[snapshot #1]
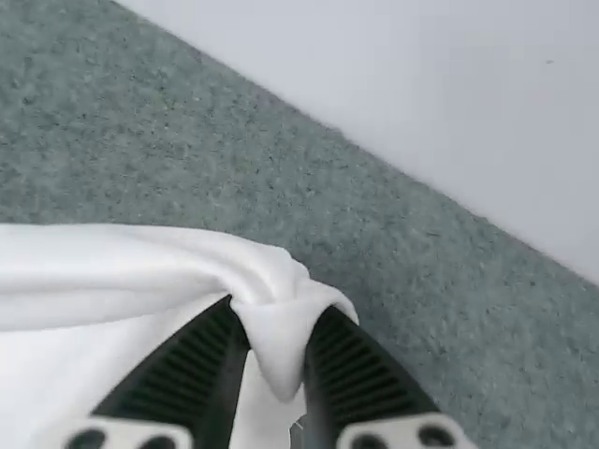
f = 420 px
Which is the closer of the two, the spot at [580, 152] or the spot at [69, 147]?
The spot at [69, 147].
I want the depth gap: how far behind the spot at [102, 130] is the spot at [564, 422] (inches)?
1.6 inches.
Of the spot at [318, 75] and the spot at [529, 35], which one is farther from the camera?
The spot at [318, 75].
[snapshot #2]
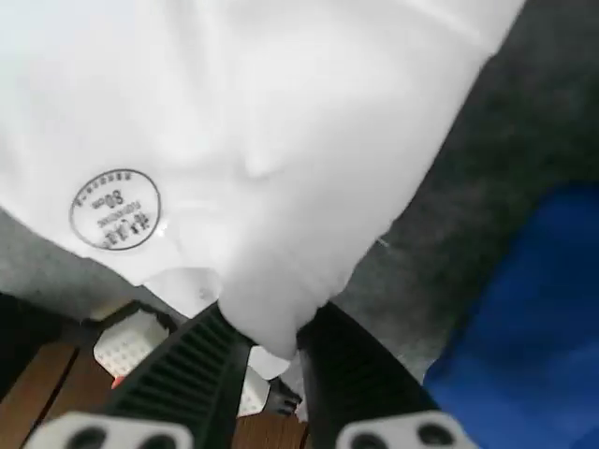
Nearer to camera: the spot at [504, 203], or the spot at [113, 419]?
The spot at [113, 419].
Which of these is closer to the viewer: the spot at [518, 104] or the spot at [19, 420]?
The spot at [518, 104].
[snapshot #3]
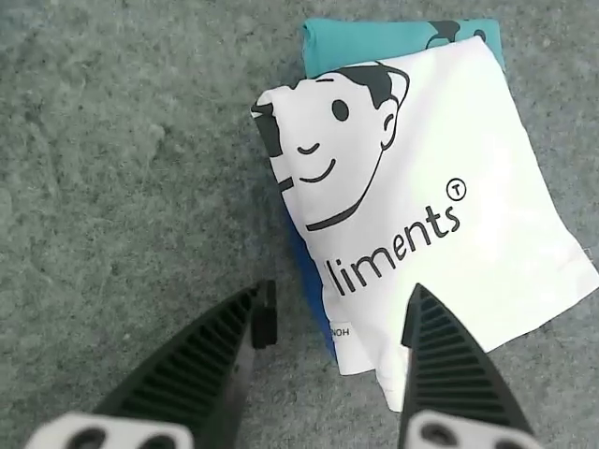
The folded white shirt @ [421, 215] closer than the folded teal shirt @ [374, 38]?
Yes.
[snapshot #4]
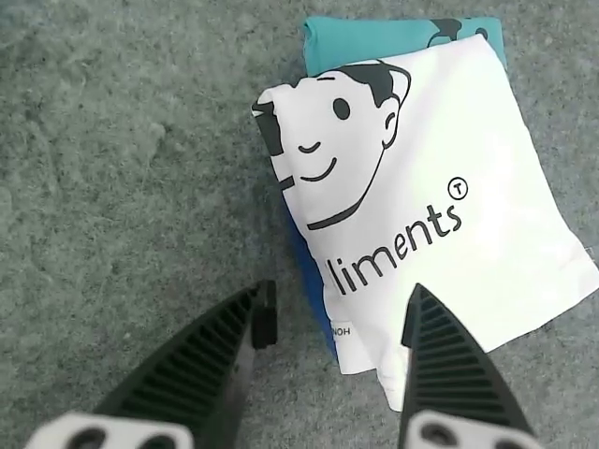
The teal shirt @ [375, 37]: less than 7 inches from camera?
No.
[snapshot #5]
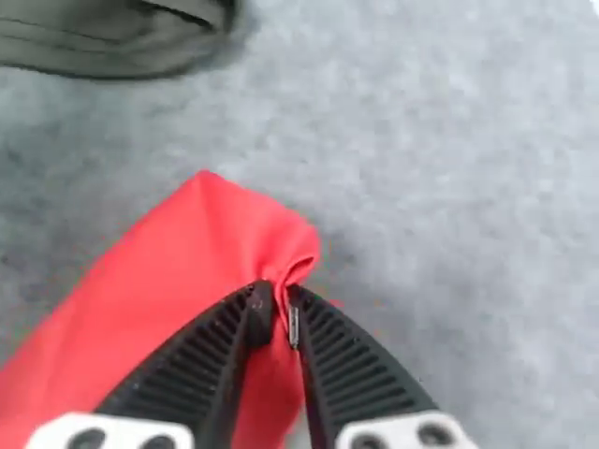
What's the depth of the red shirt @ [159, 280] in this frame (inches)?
5.7 inches.
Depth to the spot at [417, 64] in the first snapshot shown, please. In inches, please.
11.1 inches.
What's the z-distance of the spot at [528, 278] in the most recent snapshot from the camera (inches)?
9.2 inches.
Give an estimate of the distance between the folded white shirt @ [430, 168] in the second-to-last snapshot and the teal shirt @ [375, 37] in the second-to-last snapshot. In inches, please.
3.9 inches.
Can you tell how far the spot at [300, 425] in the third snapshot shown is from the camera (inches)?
9.7 inches.
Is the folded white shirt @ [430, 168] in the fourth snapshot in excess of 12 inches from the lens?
No.
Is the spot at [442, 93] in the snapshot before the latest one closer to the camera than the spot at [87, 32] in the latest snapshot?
No.
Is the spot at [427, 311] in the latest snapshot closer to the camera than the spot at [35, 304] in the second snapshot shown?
Yes.
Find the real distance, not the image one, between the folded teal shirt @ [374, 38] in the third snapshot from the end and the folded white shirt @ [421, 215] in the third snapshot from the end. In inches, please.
4.7 inches.
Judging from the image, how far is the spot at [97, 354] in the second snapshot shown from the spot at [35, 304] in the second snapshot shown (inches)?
2.0 inches.
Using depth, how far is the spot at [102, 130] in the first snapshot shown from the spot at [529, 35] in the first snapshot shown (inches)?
10.4 inches.
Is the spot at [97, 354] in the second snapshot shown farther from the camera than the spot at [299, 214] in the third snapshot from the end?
Yes.
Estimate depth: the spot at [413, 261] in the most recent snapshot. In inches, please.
8.6 inches.
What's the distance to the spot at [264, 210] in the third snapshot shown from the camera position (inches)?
9.9 inches.
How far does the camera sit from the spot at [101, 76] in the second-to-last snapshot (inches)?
9.1 inches.
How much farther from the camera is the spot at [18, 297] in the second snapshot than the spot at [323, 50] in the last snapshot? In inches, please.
1.7 inches.
